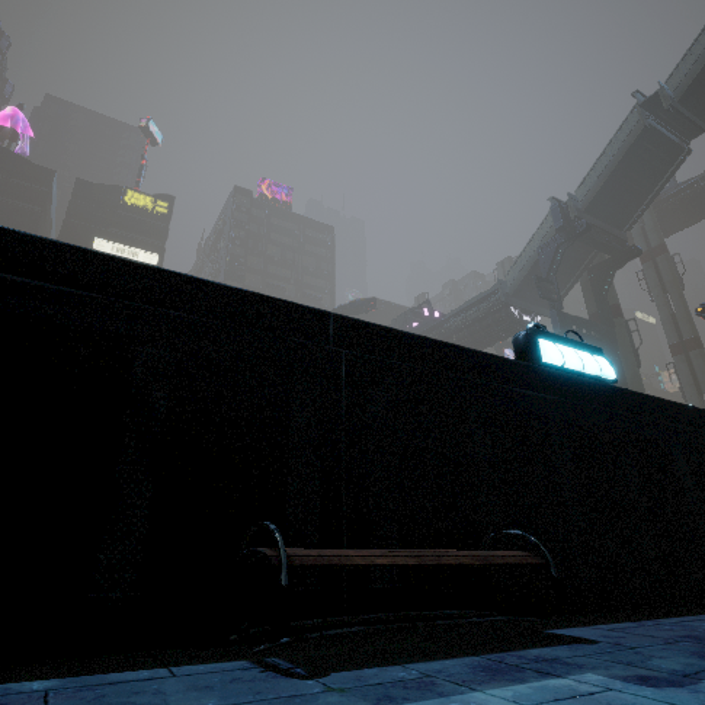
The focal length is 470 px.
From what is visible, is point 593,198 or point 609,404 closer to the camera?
point 609,404

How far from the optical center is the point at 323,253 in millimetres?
74302

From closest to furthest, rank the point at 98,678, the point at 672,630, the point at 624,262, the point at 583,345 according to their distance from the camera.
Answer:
the point at 98,678 < the point at 672,630 < the point at 583,345 < the point at 624,262

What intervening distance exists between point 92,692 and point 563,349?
14.8ft

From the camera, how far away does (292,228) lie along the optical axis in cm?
7397

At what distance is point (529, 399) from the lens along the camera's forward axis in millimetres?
4000

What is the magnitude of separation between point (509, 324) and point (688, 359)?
15.5m

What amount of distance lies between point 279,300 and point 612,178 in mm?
32846

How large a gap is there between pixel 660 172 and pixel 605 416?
1312 inches

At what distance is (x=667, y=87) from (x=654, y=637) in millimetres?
33780

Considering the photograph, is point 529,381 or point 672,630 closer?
point 672,630

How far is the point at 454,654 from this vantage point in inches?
84.7

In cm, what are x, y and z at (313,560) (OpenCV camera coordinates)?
(-17, 86, 198)

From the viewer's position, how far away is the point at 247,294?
10.1ft

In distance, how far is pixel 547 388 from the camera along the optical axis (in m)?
4.43

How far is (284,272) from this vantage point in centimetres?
6997

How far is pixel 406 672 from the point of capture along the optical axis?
1826mm

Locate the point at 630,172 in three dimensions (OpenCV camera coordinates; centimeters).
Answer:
(1726, -1139, 2956)

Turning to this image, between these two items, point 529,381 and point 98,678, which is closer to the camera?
point 98,678

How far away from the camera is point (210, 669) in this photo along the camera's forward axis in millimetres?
1809

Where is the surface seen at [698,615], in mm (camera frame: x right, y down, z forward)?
(2535, 1921, 3665)

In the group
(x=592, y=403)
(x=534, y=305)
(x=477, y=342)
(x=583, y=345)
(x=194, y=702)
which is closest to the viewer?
(x=194, y=702)

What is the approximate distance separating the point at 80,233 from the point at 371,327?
204 feet
